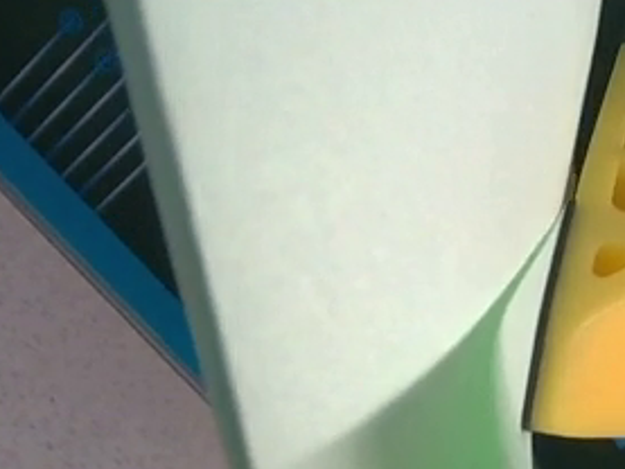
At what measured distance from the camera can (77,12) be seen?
0.720 metres

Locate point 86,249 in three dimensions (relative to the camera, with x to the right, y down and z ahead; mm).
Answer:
(-170, 13, 711)

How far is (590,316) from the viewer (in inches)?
3.61

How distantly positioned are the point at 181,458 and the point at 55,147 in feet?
0.938

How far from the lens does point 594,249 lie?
9.7 cm

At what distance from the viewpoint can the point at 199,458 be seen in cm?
62.6

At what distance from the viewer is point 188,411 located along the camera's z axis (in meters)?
0.655

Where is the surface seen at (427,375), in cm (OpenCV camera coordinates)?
(0.9, 1.1, 6.5)

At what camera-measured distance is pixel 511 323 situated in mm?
83

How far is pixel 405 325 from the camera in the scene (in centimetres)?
6.2

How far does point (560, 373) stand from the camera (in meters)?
0.093

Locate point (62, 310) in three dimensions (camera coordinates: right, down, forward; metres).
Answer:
(-0.168, 0.053, 0.631)

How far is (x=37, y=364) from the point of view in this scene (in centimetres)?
57.8
